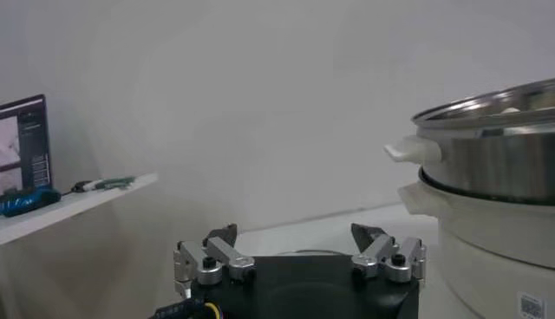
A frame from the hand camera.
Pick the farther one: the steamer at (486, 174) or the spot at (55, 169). spot at (55, 169)
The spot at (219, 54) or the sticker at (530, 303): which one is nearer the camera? sticker at (530, 303)
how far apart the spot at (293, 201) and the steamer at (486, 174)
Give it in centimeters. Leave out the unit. 50.4
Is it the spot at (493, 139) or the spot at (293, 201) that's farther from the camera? spot at (293, 201)
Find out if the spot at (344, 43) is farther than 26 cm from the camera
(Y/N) Y
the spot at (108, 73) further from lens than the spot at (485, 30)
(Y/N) Y
